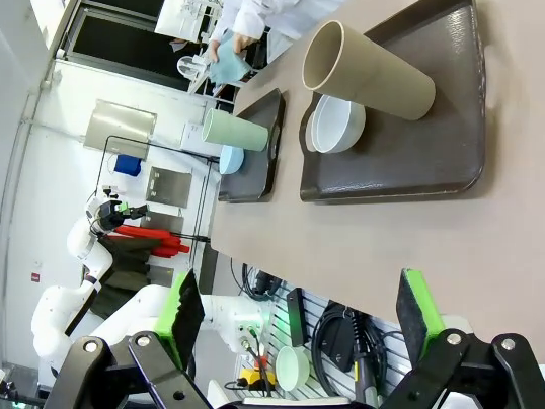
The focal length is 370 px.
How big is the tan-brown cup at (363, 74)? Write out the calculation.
Physical span ~ 17.1 cm
Opposite edges: (308, 47), (429, 108)
Span in pixels = sqrt((429 - 308)**2 + (108 - 47)**2) = 136 px
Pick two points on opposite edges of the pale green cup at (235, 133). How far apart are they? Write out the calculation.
Physical span ~ 7.1 cm
Opposite edges: (233, 145), (238, 118)
Span in pixels = sqrt((238 - 233)**2 + (145 - 118)**2) = 27 px
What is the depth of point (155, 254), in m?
4.18
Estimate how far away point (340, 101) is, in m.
0.60
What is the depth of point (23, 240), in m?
3.37
